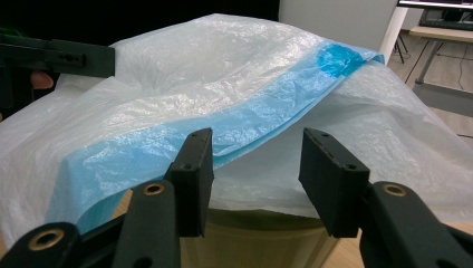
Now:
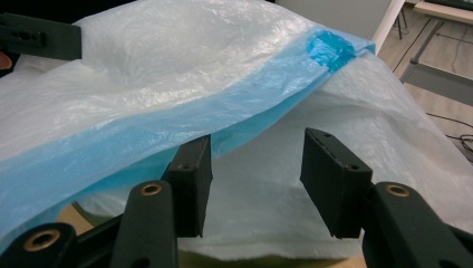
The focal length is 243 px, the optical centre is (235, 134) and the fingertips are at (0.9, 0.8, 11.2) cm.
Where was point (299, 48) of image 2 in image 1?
[311, 61]
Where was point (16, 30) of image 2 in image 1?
[62, 53]
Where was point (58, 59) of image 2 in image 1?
[95, 77]
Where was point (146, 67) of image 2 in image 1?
[176, 81]
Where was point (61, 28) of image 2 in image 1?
[99, 50]
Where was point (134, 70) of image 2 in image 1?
[165, 84]
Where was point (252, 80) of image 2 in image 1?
[270, 90]
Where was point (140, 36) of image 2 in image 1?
[170, 55]
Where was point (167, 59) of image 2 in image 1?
[195, 74]
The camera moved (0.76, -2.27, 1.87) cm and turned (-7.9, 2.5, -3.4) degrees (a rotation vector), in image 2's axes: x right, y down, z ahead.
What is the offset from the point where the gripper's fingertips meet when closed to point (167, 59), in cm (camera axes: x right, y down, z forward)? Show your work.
Match in image 1: (195, 74)
Lens distortion: small
With the camera's turn undone = (195, 74) rotated by (7.9, -2.5, 3.4) degrees = (187, 34)
Parallax in y = 34 - 59 = -25 px
Pixels from centre = 34 - 134 = -100 px
Depth = (focal length × move down - pixels from centre × move ahead) / parallax = (243 × (-2.27) - (-100) × 1.87) / (-25) = (-551.61 - (-187)) / (-25) = -364.61 / (-25) = 14.6 cm
Right of the camera = (x - centre x) × depth / focal length = (167 - 235) × 14.6 / 243 = -4.1 cm
Down from the camera = (y - centre y) × depth / focal length = (59 - 134) × 14.6 / 243 = -4.5 cm
Offset = (right, down, depth) - fingertips = (-4.1, -4.5, 14.6) - (0.9, 0.8, 11.2) = (-5.0, -5.3, 3.4) cm
Would closing now pinch that exact spot? no
